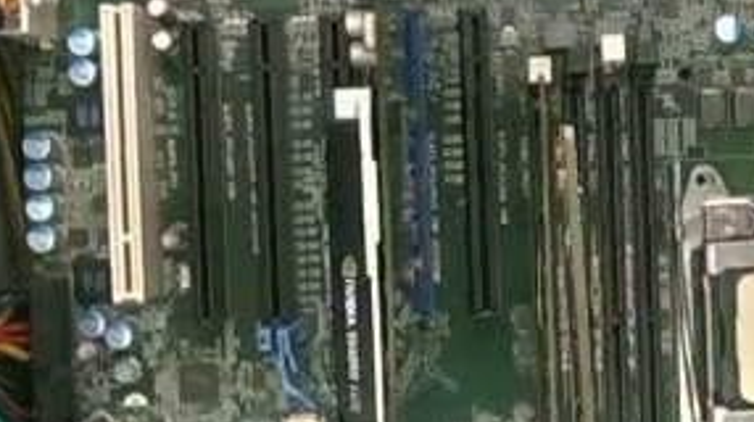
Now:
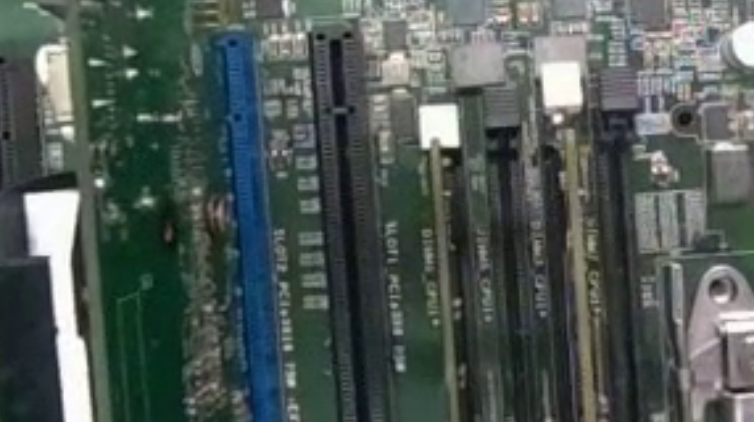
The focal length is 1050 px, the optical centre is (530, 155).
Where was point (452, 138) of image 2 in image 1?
[547, 78]
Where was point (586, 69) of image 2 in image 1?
[626, 40]
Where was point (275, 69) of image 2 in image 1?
[433, 33]
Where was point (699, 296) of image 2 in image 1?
[690, 184]
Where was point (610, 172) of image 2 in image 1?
[639, 105]
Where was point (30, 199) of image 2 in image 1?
[337, 92]
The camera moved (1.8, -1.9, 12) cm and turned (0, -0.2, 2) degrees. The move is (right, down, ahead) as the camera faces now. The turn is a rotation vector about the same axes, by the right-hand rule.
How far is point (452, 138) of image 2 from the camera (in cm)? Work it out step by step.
In image 1: (547, 78)
Lens distortion: small
Corrected for the turn = (547, 78) rotated by (0, 0.2, -2) degrees = (548, 77)
Disparity in x = 548 - 452 = 96 px
Pixels from centre = 548 - 530 = 18 px
Depth = (focal length * move right - pixels from centre * move ahead) / disparity = (1050 * 1.8 - 18 * 12) / 96 = (1890 - 216) / 96 = 1674 / 96 = 17.4 cm
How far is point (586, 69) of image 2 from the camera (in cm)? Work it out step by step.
In image 1: (626, 40)
Lens distortion: small
Corrected for the turn = (626, 40) rotated by (0, 0.2, -2) degrees = (626, 37)
Disparity in x = 626 - 586 = 40 px
Pixels from centre = 626 - 530 = 96 px
Depth = (focal length * move right - pixels from centre * move ahead) / disparity = (1050 * 1.8 - 96 * 12) / 40 = (1890 - 1152) / 40 = 738 / 40 = 18.4 cm
